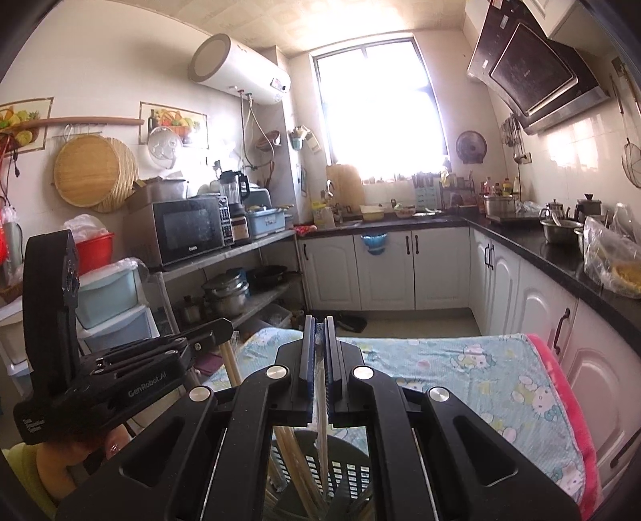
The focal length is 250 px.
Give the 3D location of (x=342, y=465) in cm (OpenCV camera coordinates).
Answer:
(2.4, 20.3, 18.5)

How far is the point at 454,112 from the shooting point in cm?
162.6

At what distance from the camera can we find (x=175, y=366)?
10.6cm

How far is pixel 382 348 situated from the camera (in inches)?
22.19

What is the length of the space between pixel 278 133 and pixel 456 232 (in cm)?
163.4

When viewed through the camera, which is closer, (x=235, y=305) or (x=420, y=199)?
(x=235, y=305)

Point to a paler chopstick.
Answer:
(323, 425)

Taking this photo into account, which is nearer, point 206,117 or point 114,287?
point 114,287

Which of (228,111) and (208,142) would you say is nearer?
(208,142)

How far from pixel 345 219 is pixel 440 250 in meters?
0.904

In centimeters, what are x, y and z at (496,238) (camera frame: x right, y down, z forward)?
(77.1, -10.9, 85.8)

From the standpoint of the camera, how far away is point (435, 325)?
1.534 meters

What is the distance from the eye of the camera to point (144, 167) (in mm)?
1029

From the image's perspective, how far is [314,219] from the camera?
223.1 cm

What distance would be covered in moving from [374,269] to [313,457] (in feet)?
5.171

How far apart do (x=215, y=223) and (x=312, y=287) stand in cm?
100.2

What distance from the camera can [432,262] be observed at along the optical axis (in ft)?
5.075

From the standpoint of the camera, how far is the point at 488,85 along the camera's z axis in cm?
98.1
